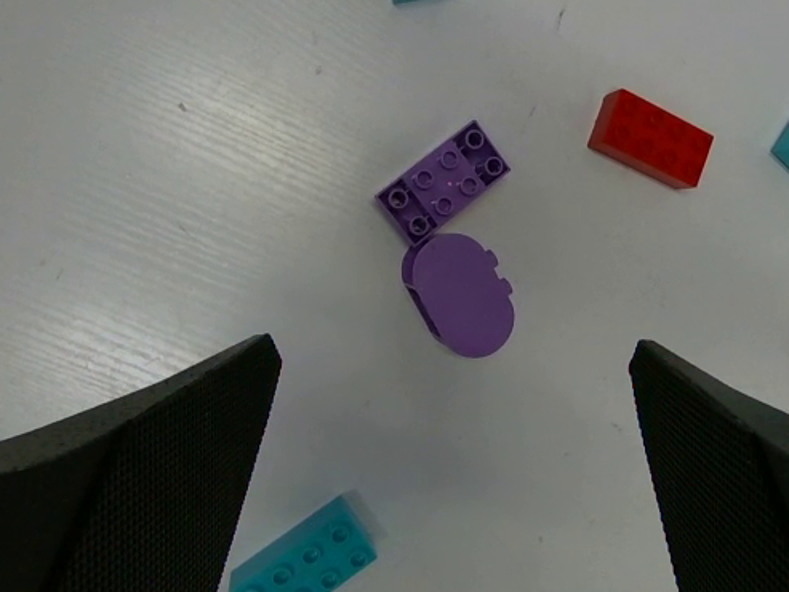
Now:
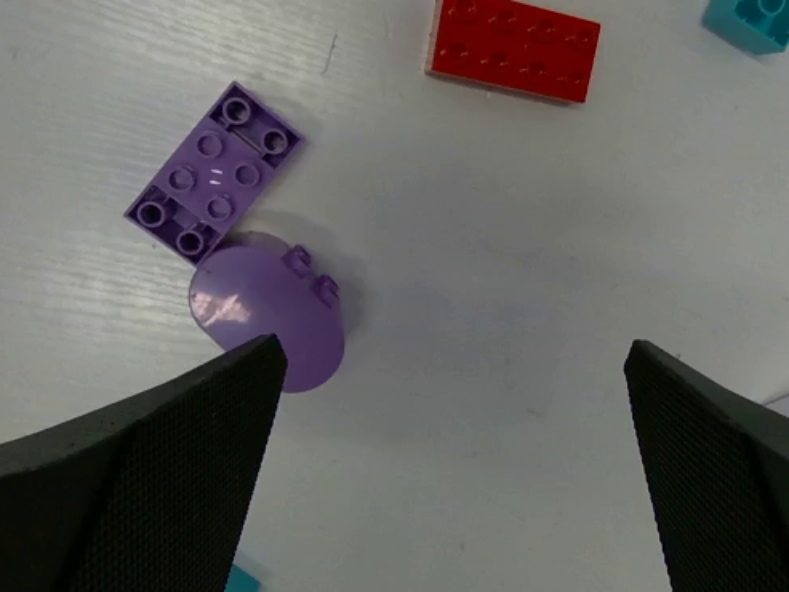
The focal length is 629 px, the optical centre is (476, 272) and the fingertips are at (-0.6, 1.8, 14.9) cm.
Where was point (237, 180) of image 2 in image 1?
[461, 188]
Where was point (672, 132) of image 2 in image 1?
[743, 224]
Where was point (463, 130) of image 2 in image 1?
[605, 191]
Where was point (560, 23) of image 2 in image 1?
[688, 129]
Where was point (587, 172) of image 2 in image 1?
[682, 240]
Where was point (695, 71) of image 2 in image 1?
[763, 184]
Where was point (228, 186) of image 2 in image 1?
[453, 191]
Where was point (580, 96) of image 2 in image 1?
[694, 181]
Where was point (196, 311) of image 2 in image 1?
[409, 277]
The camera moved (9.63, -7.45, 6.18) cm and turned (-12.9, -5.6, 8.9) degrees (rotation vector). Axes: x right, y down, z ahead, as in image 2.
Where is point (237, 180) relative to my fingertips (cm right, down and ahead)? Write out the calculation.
Match in image 1: (461, 188)
Lens distortion: small
Without the rotation = (461, 188) rotated by (12.9, 5.6, -8.9) degrees = (498, 36)
Disparity in x = 498 - 237 = 261 px
Pixels from centre = 498 - 476 = 22 px
Depth = (focal length × move right - pixels from centre × move ahead) / disparity = (629 × 9.63 - 22 × 6.18) / 261 = (6057.27 - 135.96) / 261 = 5921.31 / 261 = 22.7 cm
Right of the camera = (x - centre x) × depth / focal length = (237 - 476) × 22.7 / 629 = -8.6 cm
Down from the camera = (y - centre y) × depth / focal length = (180 - 272) × 22.7 / 629 = -3.3 cm
Offset = (right, down, depth) - fingertips = (-8.6, -3.3, 22.7) - (-0.6, 1.8, 14.9) = (-8.0, -5.1, 7.8) cm
Between the fingers? no
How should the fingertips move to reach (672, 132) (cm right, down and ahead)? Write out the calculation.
Match in image 1: (743, 224)
Lens distortion: small
Without the rotation = (743, 224) rotated by (12.9, 5.6, -8.9) degrees = (812, 20)
Disparity in x = 812 - 672 = 140 px
Pixels from centre = 812 - 476 = 336 px
Depth = (focal length × move right - pixels from centre × move ahead) / disparity = (629 × 9.63 - 336 × 6.18) / 140 = (6057.27 - 2076.48) / 140 = 3980.79 / 140 = 28.4 cm
Right of the camera = (x - centre x) × depth / focal length = (672 - 476) × 28.4 / 629 = 8.8 cm
Down from the camera = (y - centre y) × depth / focal length = (132 - 272) × 28.4 / 629 = -6.3 cm
Offset = (right, down, depth) - fingertips = (8.8, -6.3, 28.4) - (-0.6, 1.8, 14.9) = (9.4, -8.1, 13.5) cm
Between the fingers? no
